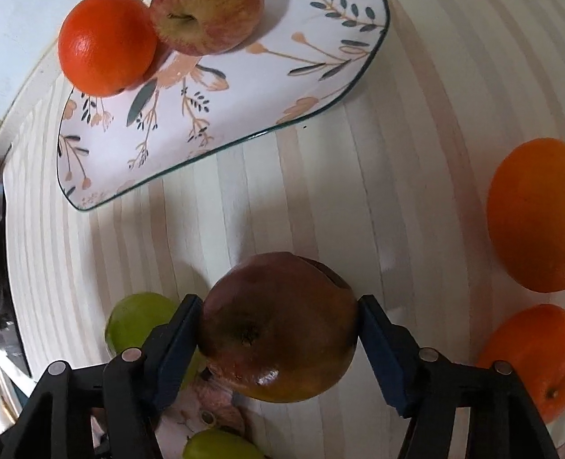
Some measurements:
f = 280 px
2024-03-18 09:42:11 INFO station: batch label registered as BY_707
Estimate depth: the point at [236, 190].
6.0 inches
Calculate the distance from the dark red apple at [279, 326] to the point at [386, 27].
5.3 inches
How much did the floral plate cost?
The photo can't show its price.
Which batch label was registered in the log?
The batch label registered was BY_707.
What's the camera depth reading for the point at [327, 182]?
5.4 inches
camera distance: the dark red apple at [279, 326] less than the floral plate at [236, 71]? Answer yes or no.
yes
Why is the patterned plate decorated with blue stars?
It has leaves and flowers, not stars.
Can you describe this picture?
A black gripper is around a dark red, round fruit on a striped, light surface, with a floral plate of fruit and other green and orange fruits nearby.
